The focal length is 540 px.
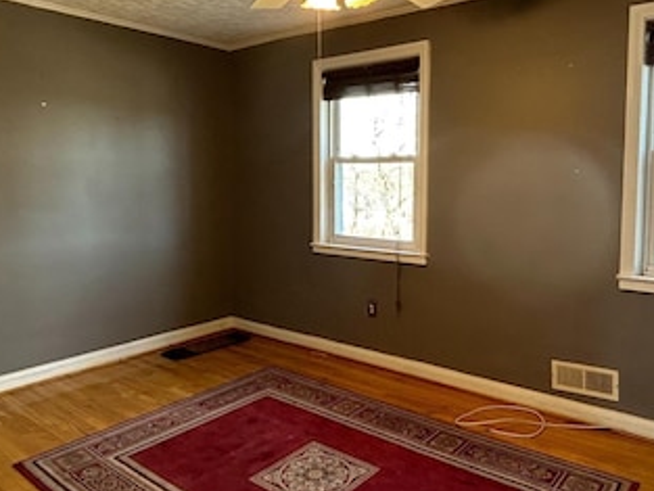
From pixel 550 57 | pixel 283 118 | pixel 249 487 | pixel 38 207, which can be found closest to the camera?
pixel 249 487

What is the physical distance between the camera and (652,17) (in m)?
2.56

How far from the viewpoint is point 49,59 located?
3.54m

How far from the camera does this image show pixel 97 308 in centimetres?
396

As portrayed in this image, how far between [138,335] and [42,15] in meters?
2.29

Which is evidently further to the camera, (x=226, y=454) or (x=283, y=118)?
(x=283, y=118)

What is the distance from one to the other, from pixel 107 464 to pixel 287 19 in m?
2.94

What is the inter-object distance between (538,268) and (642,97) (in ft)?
3.44

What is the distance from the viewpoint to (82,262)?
3859 mm

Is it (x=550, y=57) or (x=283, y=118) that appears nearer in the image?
(x=550, y=57)

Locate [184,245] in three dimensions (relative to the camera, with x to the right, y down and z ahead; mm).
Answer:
(-1135, -14, 4467)

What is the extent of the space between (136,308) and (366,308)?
1.73m

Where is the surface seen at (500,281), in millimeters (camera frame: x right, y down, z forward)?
(1042, 204, 3215)

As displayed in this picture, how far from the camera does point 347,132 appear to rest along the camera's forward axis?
3999 millimetres

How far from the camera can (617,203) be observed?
2757 mm

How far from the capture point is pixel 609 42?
2687 mm

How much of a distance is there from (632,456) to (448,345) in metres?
1.18

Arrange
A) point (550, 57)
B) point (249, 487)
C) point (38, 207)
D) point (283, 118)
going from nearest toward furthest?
point (249, 487) → point (550, 57) → point (38, 207) → point (283, 118)

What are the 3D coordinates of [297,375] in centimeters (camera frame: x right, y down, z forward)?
(-19, 86, 372)

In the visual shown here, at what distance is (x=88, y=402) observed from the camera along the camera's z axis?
3.36 metres

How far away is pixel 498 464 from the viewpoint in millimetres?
2563

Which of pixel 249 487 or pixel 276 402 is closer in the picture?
pixel 249 487

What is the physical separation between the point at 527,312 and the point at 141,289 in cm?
277
